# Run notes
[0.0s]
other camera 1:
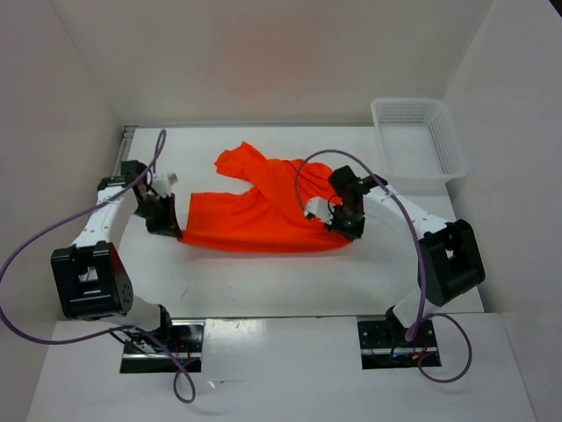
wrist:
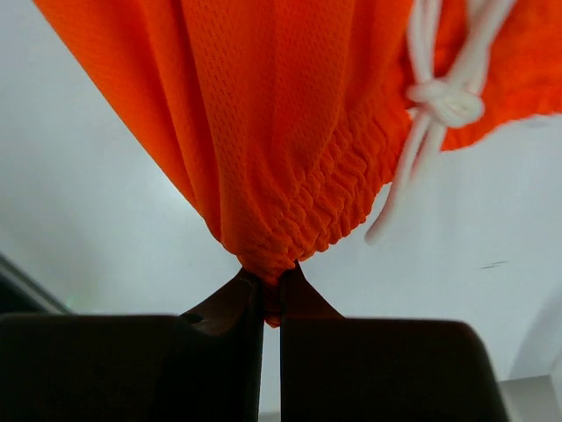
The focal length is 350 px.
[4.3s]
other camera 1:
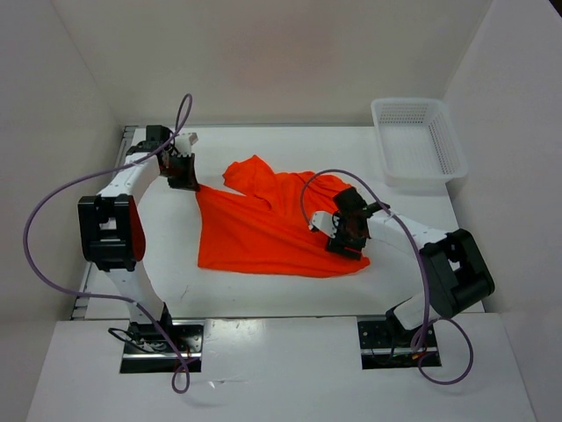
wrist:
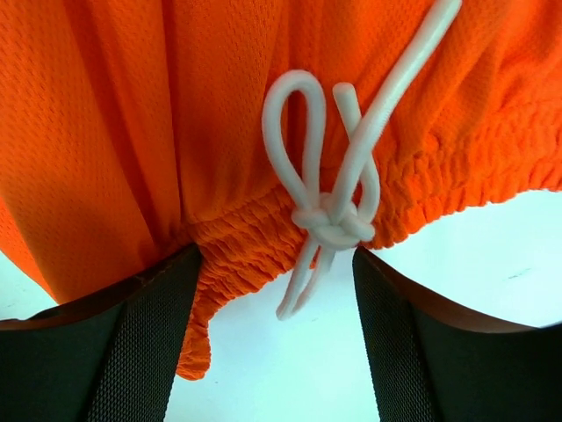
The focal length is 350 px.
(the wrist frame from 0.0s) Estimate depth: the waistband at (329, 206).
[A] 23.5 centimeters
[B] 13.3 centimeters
[B]
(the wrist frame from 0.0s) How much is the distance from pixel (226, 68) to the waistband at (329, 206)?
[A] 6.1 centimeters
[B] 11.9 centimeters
[A]
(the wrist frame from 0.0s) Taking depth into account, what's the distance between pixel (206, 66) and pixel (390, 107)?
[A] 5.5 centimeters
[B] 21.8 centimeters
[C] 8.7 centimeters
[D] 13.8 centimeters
[C]
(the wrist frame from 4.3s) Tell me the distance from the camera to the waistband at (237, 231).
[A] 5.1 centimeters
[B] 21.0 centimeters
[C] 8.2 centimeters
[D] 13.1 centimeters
[D]
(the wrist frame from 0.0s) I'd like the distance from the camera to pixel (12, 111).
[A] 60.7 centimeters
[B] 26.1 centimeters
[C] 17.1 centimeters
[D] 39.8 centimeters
[C]
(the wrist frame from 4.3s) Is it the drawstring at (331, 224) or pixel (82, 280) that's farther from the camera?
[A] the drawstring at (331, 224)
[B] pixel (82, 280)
[A]
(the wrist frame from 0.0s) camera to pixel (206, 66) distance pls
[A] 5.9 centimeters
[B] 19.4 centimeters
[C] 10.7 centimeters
[C]
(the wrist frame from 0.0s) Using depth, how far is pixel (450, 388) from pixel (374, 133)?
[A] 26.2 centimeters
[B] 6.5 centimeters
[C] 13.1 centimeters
[C]
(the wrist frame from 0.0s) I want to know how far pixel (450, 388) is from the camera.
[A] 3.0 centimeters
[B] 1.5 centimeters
[A]
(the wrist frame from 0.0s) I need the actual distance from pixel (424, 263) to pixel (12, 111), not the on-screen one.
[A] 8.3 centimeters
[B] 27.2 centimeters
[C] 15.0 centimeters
[B]
